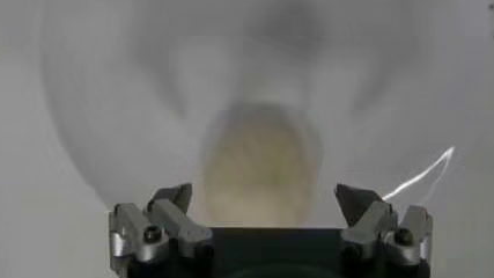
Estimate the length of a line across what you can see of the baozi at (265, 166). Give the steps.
Physical span: about 8.0 cm
Endpoints: (205, 166), (310, 166)
Span in the image = 310 - 205 = 105 px
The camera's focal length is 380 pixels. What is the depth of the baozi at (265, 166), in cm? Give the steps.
Depth = focal length * physical span / span in the image = 380 * 8.0 / 105 = 29.0 cm
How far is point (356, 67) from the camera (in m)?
0.290
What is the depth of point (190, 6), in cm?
27.7
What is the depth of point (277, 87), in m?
0.287
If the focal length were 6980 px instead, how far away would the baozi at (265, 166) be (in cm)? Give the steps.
Depth = focal length * physical span / span in the image = 6980 * 8.0 / 105 = 531.8 cm
